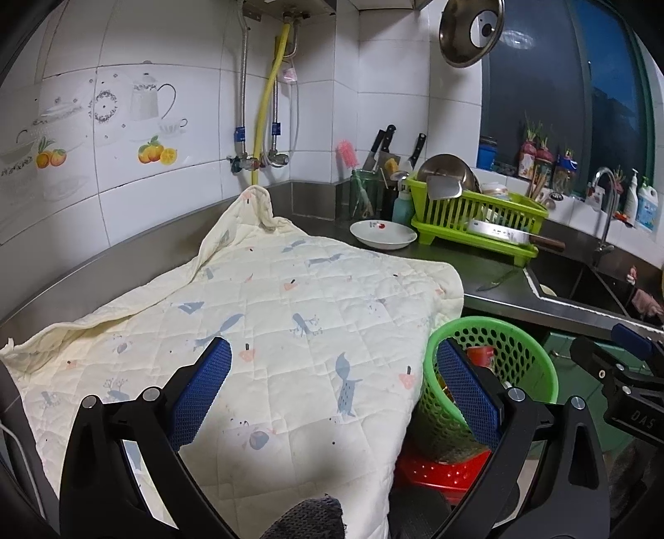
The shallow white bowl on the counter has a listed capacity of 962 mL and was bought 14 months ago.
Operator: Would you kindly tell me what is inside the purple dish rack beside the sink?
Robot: The dish rack is green, not purple; it holds kitchenware.
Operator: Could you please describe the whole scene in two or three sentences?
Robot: This is a kitchen corner with white tiled walls, where a cream quilted cloth with a blue animal pattern is spread over the counter and hangs down its front. Beyond it are a white bowl, knives, a green dish rack and a sink beneath a window. Black gripper jaws with blue pads reach in from the bottom of the view, near a green basket.
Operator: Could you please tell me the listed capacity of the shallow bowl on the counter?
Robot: 962 mL
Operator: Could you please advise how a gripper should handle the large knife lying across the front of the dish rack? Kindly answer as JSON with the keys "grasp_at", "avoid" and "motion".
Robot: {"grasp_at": "the handle", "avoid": "the blade edge", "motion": "grip firmly, lift slowly clear of the rack, and keep the blade pointed away from people"}
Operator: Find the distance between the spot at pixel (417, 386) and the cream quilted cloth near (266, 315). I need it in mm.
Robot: 250
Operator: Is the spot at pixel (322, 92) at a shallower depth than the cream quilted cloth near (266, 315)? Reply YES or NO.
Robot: NO
